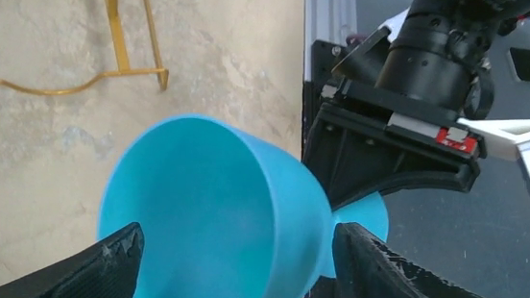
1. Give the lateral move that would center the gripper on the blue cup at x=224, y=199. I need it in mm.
Left by 11mm
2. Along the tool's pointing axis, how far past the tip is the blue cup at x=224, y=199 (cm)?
2.6cm
